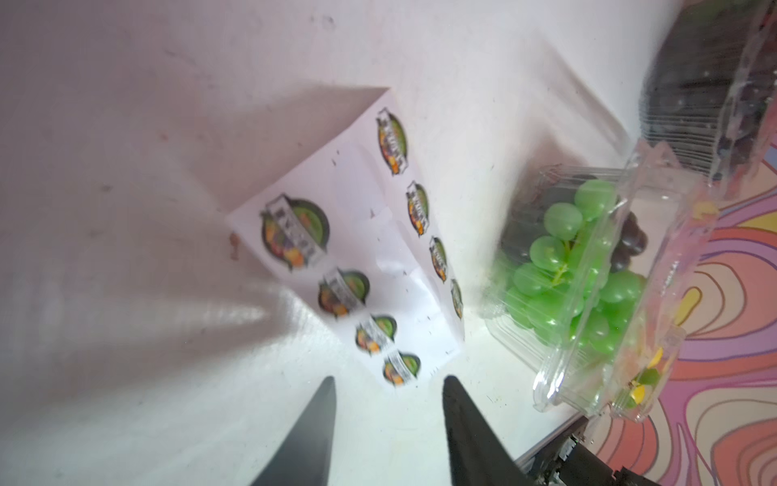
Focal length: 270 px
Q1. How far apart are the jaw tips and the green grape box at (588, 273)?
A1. 11.2 cm

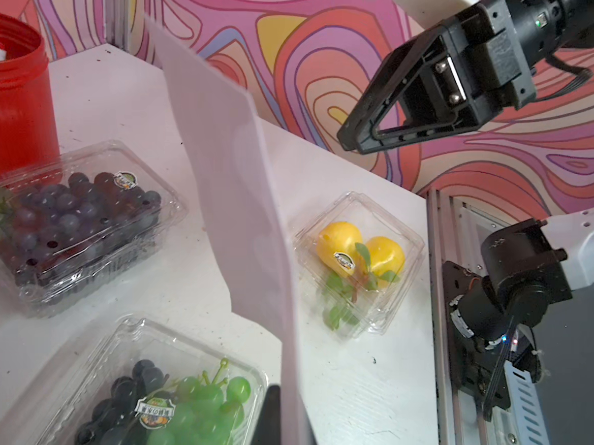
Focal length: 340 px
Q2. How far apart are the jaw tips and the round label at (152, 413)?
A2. 17.5 cm

